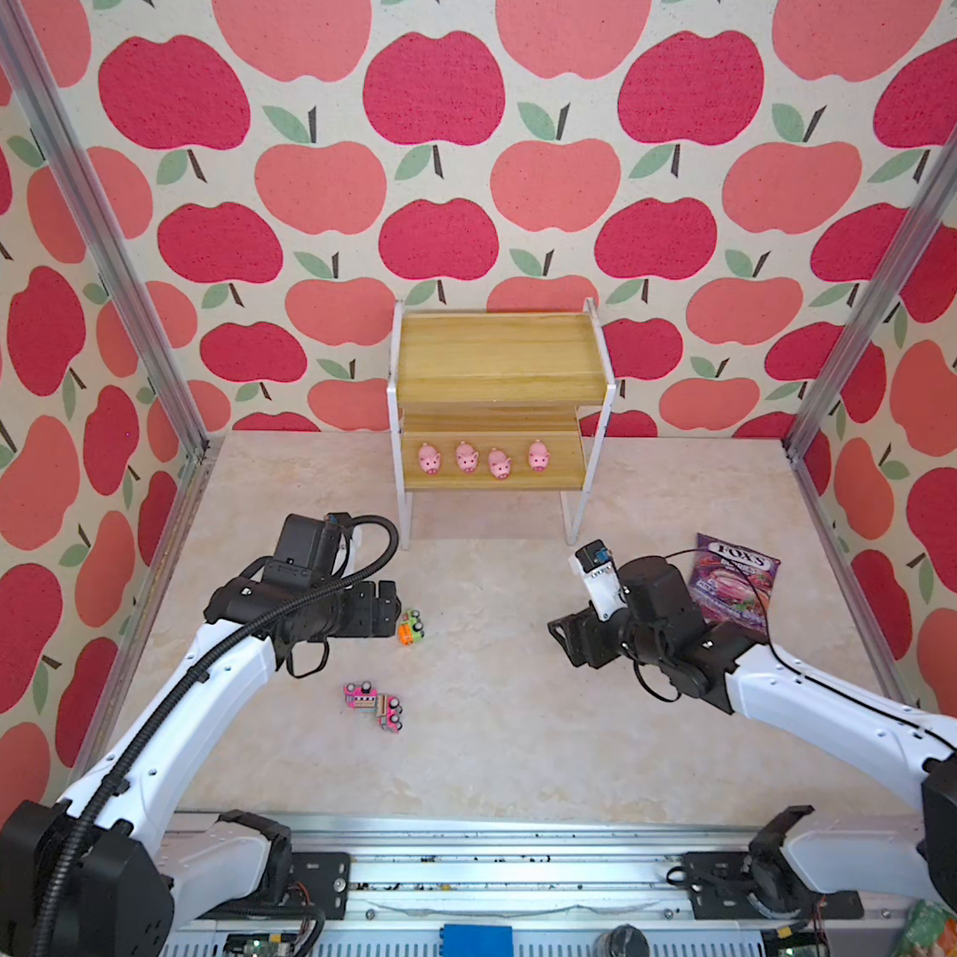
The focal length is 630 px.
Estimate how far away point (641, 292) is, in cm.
104.4
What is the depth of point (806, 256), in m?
0.984
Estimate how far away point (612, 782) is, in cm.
83.7
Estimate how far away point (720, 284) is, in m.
1.029
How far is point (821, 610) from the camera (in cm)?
100.3
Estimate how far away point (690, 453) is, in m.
1.222
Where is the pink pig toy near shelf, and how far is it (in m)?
(539, 455), 0.963 m
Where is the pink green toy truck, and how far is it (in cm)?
(389, 708), 87.4 cm
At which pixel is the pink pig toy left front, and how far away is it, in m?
(428, 458), 0.958 m
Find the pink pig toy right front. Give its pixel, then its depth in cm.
(466, 457), 95.9 cm
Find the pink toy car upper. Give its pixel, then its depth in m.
(363, 697), 0.882 m
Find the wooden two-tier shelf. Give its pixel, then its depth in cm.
(505, 399), 82.3 cm
